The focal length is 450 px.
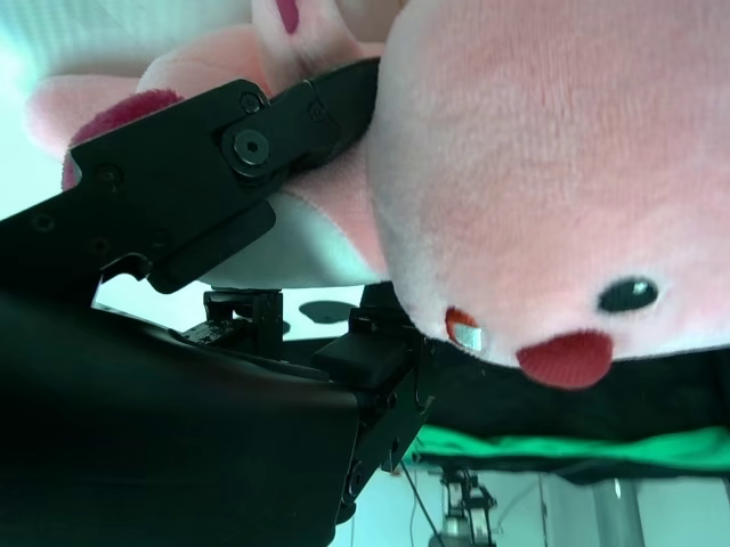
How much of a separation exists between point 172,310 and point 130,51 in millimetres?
298

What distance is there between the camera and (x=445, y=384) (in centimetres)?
77.0

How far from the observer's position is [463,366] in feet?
2.497

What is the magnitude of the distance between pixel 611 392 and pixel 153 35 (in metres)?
0.733

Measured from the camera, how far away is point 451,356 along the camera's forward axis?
0.772 meters

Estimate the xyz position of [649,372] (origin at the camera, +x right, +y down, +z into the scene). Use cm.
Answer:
(41.4, 14.1, 65.6)

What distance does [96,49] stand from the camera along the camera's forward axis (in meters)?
0.150

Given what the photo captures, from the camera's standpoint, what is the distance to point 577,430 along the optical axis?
69.7 cm

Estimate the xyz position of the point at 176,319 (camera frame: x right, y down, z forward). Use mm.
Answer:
(-186, 42, 435)

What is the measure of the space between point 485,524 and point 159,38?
1261 mm

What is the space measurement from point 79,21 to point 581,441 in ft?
2.556

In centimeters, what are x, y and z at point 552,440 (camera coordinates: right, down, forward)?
(29.4, 26.2, 71.3)

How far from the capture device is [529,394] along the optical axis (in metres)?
0.719

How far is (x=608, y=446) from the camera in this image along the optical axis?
0.681 m

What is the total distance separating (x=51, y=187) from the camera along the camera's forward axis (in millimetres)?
228

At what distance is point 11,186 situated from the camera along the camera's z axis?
0.225 m
